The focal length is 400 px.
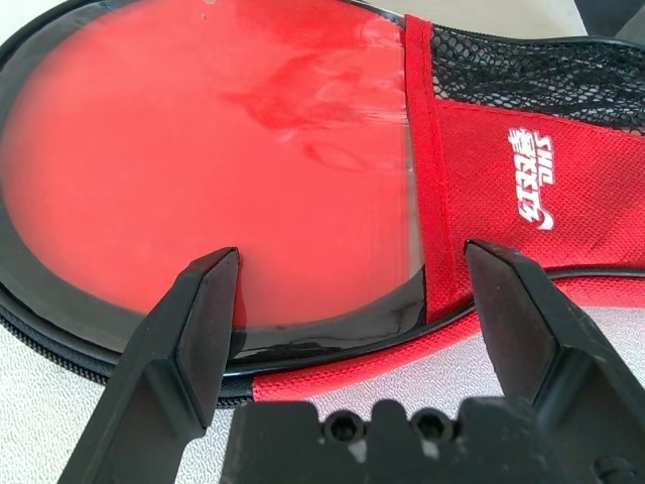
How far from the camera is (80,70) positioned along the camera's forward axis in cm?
15.2

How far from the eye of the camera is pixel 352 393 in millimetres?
123

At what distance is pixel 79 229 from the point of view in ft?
0.420

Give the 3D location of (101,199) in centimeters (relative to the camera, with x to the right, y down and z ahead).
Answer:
(-7.5, -1.4, 13.3)

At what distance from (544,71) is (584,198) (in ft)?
0.224

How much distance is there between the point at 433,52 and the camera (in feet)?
0.571

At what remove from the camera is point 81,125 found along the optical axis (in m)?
0.143

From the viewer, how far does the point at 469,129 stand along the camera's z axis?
14.9cm

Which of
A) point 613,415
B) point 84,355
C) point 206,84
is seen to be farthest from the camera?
point 206,84

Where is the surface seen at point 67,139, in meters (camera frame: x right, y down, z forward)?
(-0.092, -0.037, 0.140)

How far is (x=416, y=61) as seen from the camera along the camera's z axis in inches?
6.74

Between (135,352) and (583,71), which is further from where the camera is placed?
(583,71)

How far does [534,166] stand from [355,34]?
9.7 centimetres

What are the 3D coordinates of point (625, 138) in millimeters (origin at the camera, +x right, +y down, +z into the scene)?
(112, -38, 144)

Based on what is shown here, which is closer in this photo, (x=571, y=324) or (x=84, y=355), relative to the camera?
(x=571, y=324)

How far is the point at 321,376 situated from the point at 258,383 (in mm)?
18

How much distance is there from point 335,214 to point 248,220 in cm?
3.0

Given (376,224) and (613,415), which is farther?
(376,224)

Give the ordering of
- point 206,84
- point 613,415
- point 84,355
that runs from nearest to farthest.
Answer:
point 613,415, point 84,355, point 206,84

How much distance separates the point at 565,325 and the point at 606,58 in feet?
0.491

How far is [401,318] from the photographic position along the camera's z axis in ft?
0.406

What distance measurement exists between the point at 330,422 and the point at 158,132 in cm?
12.6

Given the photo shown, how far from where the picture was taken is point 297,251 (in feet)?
0.434
